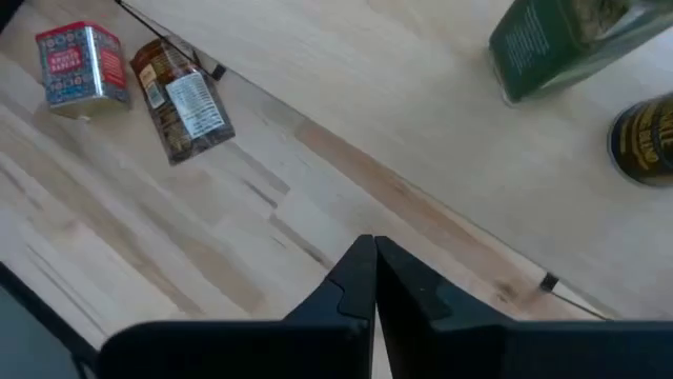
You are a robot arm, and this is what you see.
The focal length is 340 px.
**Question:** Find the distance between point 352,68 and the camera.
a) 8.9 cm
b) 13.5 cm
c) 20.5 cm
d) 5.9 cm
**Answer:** c)

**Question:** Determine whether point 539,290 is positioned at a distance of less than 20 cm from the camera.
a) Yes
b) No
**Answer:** b)

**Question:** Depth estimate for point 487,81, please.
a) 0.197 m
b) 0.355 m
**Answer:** a)

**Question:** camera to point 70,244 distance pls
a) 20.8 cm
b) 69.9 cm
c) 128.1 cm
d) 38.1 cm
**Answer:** d)

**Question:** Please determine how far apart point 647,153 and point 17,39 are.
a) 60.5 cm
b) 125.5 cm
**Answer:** a)

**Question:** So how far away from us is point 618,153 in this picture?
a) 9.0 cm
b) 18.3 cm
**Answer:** b)

